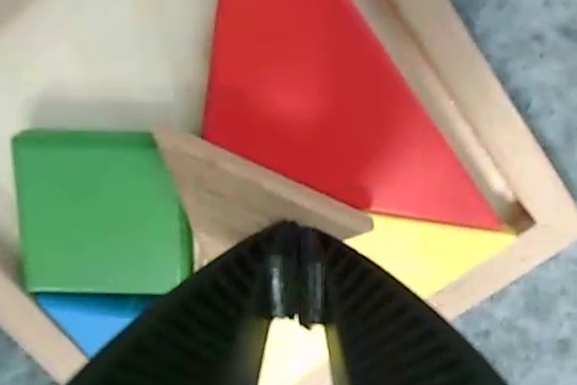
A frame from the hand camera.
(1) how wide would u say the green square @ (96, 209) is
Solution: 3.3 centimetres
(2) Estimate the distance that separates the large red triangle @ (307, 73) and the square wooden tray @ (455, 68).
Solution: 3.1 centimetres
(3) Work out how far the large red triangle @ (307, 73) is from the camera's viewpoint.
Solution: 12.2 centimetres
